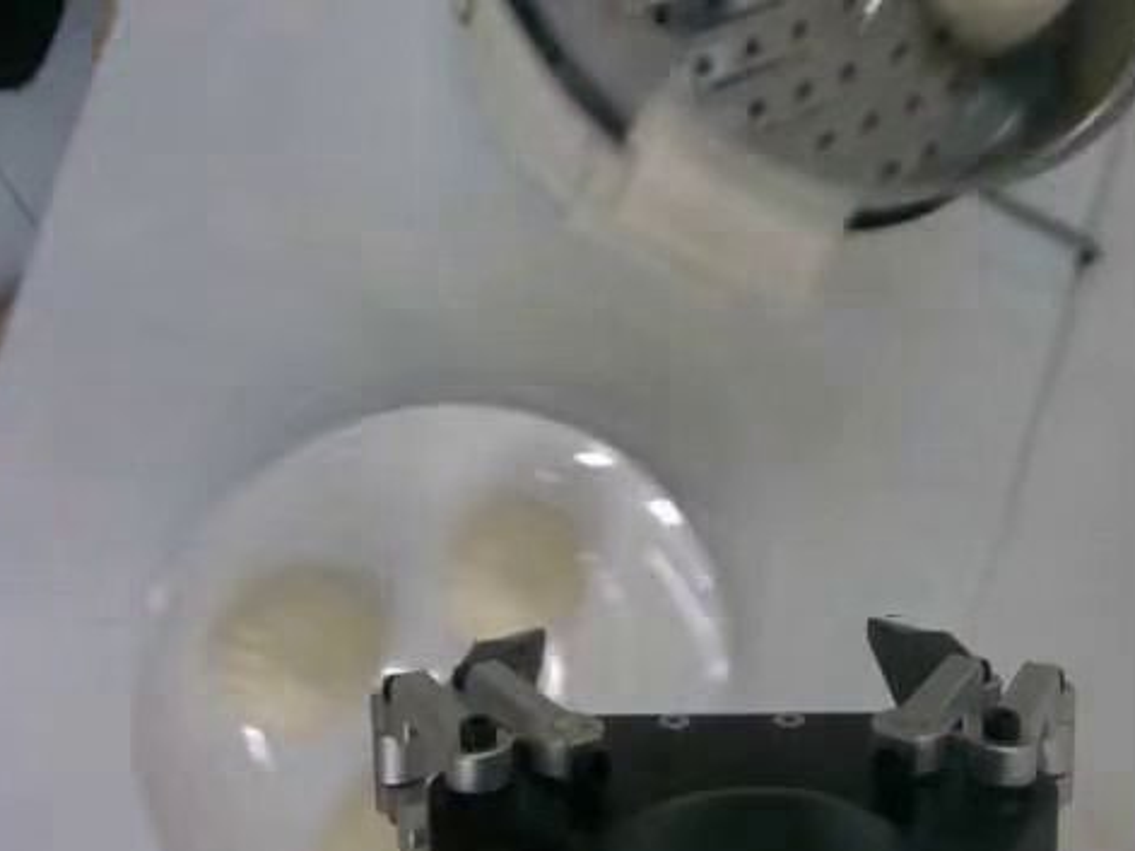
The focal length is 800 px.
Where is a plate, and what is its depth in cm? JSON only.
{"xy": [625, 517], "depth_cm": 45.2}
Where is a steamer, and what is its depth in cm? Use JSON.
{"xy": [863, 109], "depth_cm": 34.8}
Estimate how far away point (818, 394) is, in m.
0.506
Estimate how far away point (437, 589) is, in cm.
43.2
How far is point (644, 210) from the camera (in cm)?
26.5
